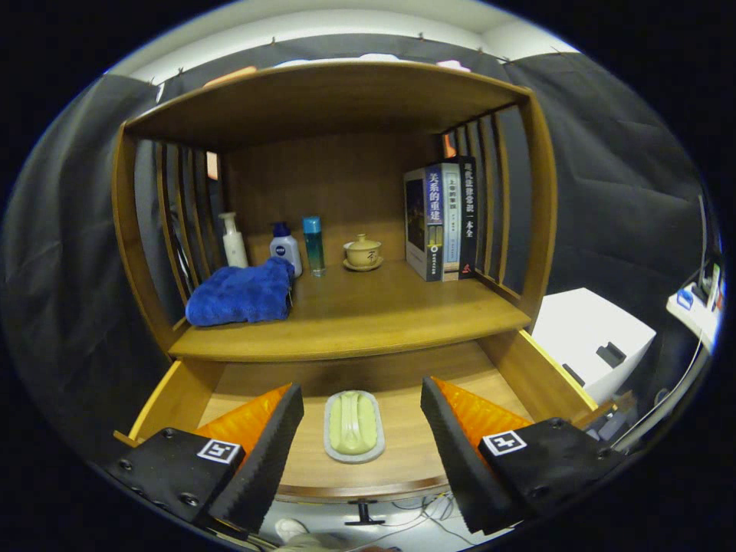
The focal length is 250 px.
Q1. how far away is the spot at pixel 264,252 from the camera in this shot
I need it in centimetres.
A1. That's 59 centimetres.

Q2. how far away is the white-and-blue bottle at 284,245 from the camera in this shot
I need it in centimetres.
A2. That's 52 centimetres.

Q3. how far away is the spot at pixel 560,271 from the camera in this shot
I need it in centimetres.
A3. That's 94 centimetres.

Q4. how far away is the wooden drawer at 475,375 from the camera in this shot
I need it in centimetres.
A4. That's 37 centimetres.

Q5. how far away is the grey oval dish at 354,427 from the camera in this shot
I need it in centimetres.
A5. That's 25 centimetres.

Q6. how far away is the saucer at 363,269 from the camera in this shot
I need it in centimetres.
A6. That's 55 centimetres.

